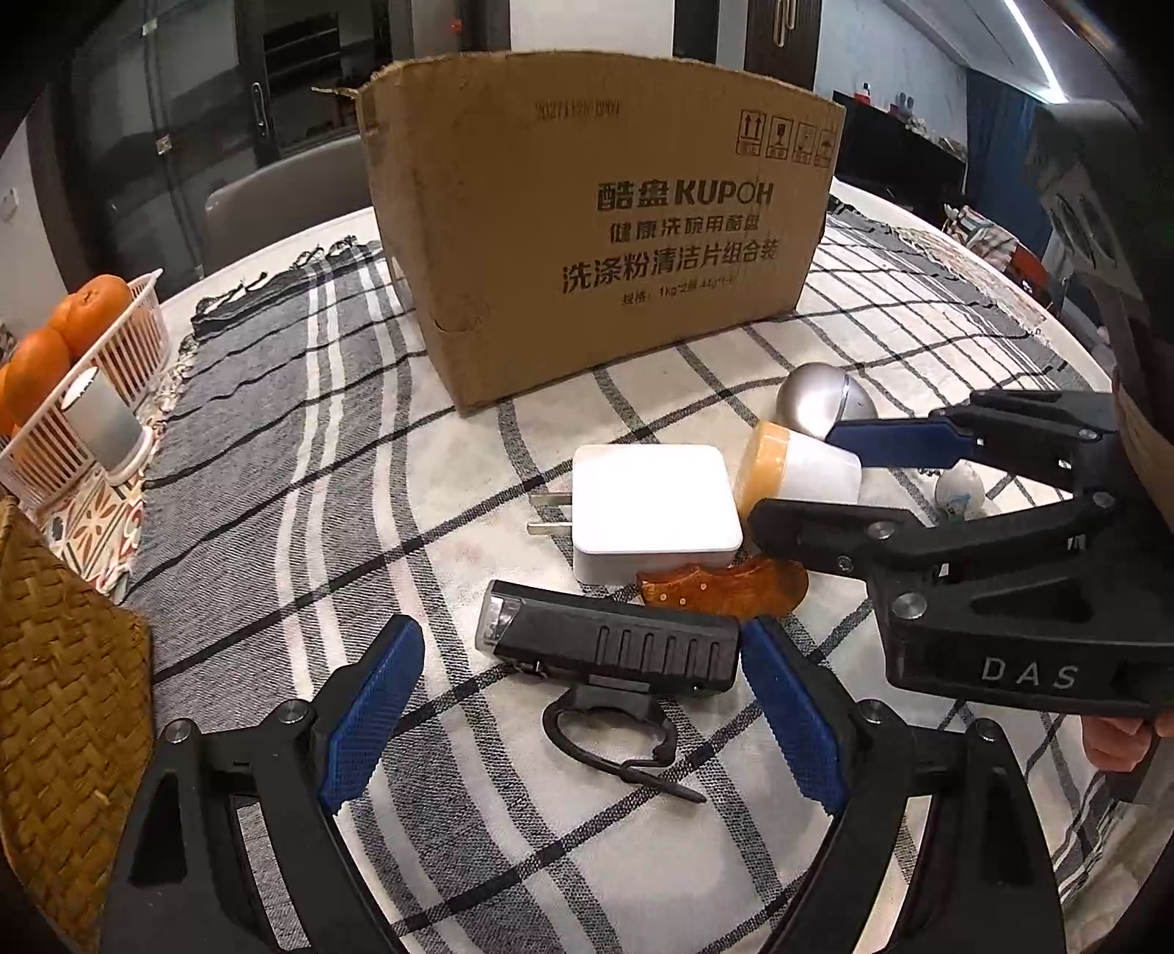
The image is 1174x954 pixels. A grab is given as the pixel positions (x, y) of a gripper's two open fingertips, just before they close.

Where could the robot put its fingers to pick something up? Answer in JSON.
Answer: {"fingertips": [[457, 674], [749, 665]]}

